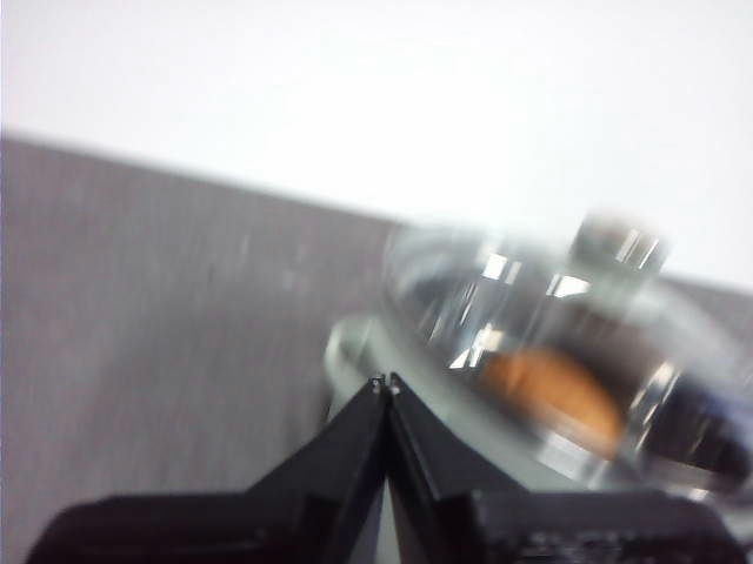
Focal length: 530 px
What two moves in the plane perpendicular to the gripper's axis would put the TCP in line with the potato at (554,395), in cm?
10.4 centimetres to the right; 10.8 centimetres down.

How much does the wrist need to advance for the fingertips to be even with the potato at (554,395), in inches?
6.6 inches.

